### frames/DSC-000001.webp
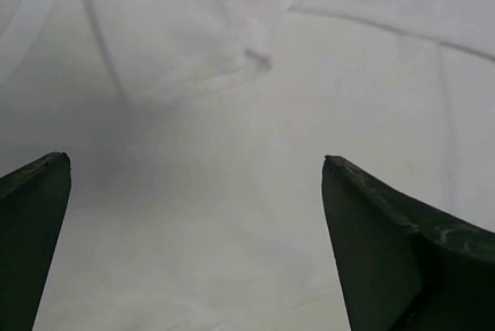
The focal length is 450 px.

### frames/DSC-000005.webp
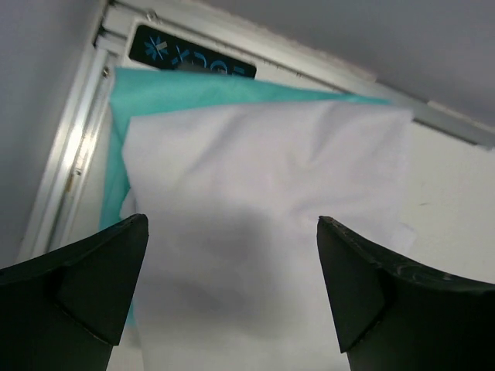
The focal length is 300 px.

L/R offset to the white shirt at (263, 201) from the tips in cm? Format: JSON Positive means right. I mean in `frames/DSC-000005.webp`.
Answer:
{"right_cm": 2.1}
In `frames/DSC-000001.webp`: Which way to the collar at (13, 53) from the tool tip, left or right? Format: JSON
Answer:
{"result": "left"}
